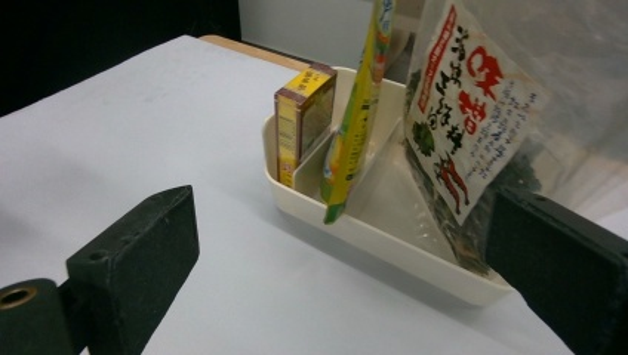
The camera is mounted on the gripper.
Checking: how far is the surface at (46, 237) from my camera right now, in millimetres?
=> It's 290 millimetres away.
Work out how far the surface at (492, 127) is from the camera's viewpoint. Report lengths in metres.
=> 0.176 metres.
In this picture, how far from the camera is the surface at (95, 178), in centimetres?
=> I'd say 34.1 centimetres.
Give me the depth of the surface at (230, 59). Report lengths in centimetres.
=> Close to 52.8 centimetres.
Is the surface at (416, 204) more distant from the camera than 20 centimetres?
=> yes
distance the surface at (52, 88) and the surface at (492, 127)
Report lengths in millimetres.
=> Best guess: 1609 millimetres.
